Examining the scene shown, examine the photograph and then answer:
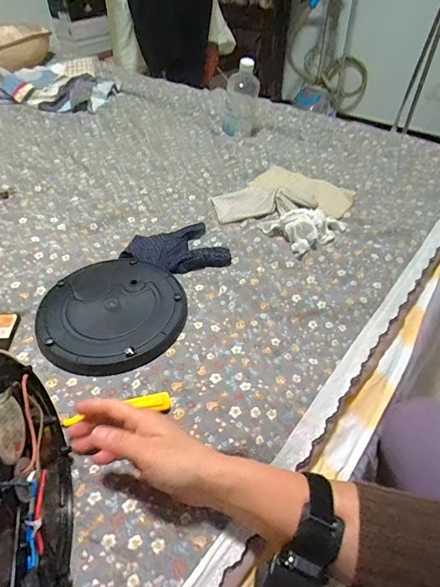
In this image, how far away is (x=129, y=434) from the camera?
34.3 cm

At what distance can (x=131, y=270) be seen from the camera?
1.821 feet

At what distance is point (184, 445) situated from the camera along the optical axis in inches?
13.37

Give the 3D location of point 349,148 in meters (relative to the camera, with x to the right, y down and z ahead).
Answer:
(0.288, -0.324, 0.849)

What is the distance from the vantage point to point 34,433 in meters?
0.313

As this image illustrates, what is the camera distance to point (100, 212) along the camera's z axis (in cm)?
68.8

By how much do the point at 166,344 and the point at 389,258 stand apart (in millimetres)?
382

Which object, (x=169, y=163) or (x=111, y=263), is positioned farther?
(x=169, y=163)

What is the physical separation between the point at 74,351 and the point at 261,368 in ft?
0.744

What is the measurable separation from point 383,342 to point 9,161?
84.1 centimetres

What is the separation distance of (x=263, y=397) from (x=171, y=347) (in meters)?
0.126

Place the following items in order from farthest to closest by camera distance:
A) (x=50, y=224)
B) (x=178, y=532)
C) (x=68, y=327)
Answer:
1. (x=50, y=224)
2. (x=68, y=327)
3. (x=178, y=532)

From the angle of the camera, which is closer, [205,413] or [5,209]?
[205,413]

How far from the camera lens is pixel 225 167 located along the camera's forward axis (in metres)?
0.822

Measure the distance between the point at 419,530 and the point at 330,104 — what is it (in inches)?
92.26

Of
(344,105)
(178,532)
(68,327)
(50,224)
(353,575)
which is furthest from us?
(344,105)

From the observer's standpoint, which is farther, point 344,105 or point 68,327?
point 344,105

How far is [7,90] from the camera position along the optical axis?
1.108 metres

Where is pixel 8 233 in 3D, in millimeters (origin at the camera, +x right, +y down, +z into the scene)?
(-347, -98, 624)

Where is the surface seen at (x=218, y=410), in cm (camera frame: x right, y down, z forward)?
(-0.2, 13.1, 42.7)

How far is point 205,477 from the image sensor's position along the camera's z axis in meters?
0.328

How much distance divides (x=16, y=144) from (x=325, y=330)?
2.742 feet

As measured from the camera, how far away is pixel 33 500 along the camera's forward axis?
0.283 metres
